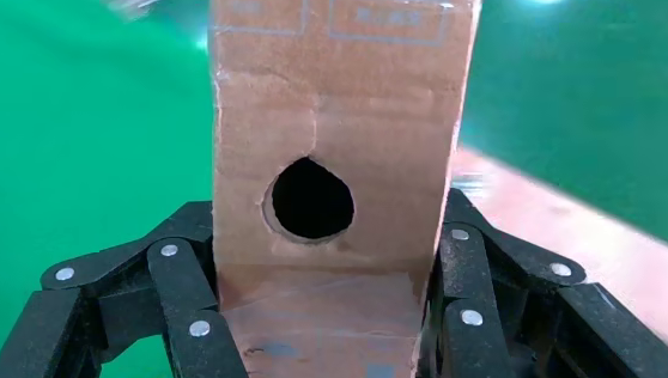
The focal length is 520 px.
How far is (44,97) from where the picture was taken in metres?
0.60

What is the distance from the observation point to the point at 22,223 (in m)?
0.56

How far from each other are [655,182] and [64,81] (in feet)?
2.22

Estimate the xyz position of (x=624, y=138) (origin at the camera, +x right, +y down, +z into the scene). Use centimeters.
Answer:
(31.6, -5.6, 58.5)

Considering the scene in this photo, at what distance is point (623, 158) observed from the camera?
579mm

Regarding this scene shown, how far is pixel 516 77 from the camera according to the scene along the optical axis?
60.4cm

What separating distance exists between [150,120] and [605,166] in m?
0.51

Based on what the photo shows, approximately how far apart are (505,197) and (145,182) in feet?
1.29

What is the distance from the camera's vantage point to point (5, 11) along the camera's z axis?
626mm

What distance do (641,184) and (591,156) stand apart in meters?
0.06

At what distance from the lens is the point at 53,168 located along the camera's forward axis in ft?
1.89

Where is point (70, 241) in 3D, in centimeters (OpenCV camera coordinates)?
(-29.0, 5.7, 55.8)

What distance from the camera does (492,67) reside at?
1.994 feet

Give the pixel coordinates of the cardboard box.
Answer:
(336, 61)

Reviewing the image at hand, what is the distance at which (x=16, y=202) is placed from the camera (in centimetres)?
56.7
